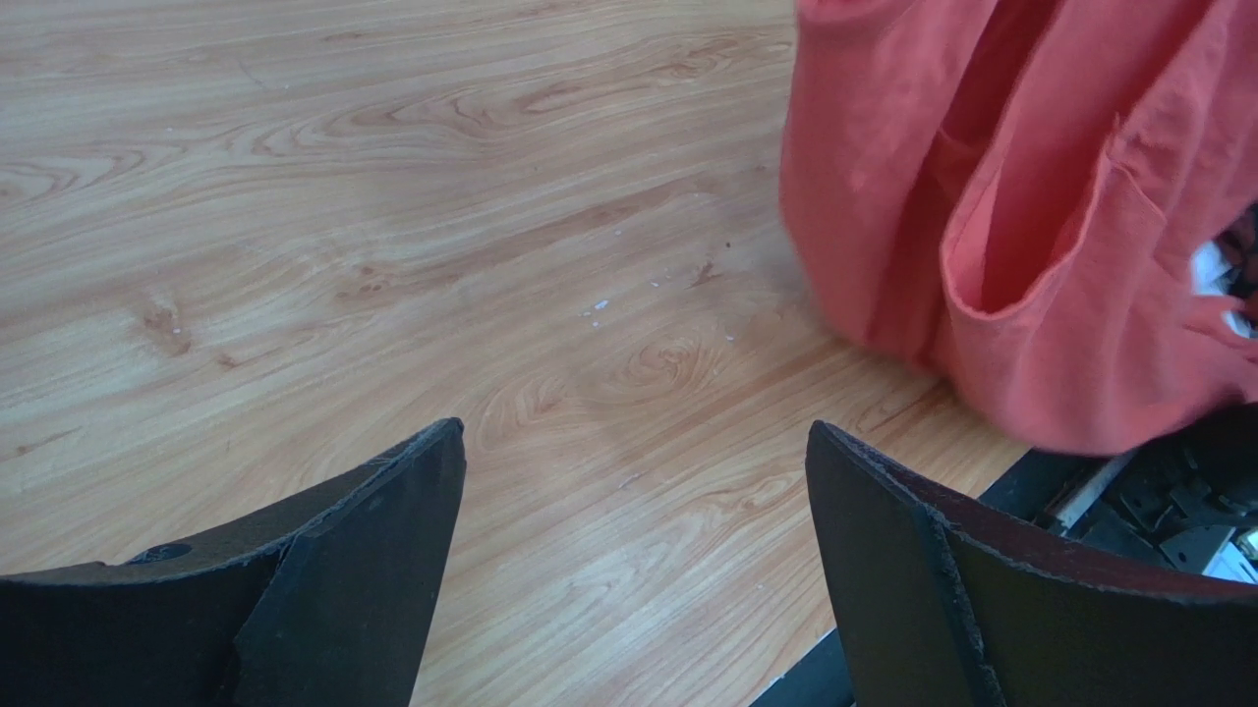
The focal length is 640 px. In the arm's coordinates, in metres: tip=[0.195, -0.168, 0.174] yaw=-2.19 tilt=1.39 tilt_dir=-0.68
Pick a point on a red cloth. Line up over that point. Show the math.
Red cloth: at (1019, 150)
Where the gripper would land: (531, 570)
Error right in the picture ~ 0.187 m
Error up in the picture ~ 0.169 m
Picture right, in the arm's axes = (cos(yaw), sin(yaw)) = (cos(-2.19), sin(-2.19)) = (-0.580, -0.814)
Picture up, in the arm's axes = (-sin(yaw), cos(yaw)) = (0.814, -0.580)
Move = error right * picture right + error up * picture up = 0.187 * (-0.580, -0.814) + 0.169 * (0.814, -0.580) = (0.029, -0.250) m
Target = tip + move = (0.195, -0.168) + (0.029, -0.250) = (0.224, -0.418) m
Length of the move = sqrt(0.029**2 + (-0.250)**2) = 0.252 m
Lined up already (within 0.02 m)? 0.252 >= 0.02, so no
